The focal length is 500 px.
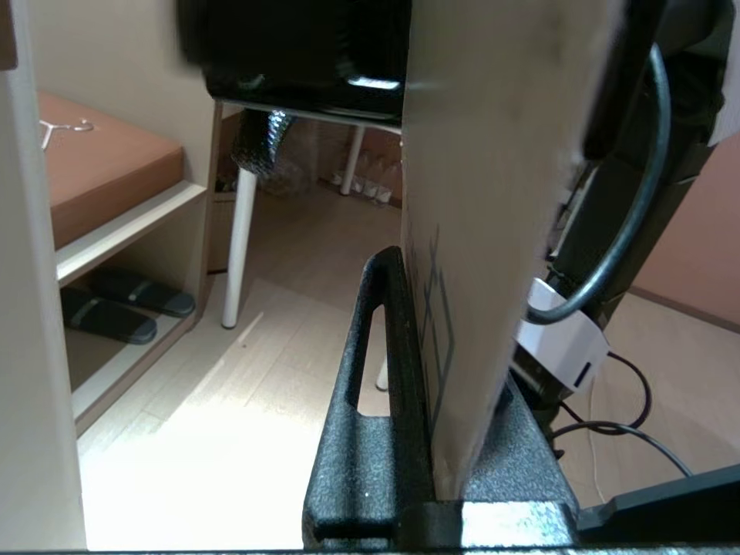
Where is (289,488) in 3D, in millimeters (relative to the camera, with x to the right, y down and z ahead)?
(-180, 467, 1092)

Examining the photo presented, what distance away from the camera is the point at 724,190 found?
1.94 metres

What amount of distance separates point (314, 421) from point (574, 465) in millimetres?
731

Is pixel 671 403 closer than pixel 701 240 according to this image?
Yes

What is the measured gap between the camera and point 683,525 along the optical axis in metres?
0.22

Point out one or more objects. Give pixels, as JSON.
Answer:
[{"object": "wire hanger", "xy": [63, 127]}, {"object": "sign", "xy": [484, 193]}]

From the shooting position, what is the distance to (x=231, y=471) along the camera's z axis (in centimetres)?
108.2

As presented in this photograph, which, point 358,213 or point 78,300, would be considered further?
point 358,213

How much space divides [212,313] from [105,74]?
67.1 cm

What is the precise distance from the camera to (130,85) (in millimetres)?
1072

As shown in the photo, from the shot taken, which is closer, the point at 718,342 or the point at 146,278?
the point at 146,278

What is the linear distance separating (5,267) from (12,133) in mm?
114

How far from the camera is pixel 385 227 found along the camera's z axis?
7.137ft

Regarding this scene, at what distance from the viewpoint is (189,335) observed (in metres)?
1.35

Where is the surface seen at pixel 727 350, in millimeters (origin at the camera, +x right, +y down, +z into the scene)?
(1518, 312, 2148)

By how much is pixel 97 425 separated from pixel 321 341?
2.083 ft

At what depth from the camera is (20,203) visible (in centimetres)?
40.0

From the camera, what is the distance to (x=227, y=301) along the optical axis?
1365mm
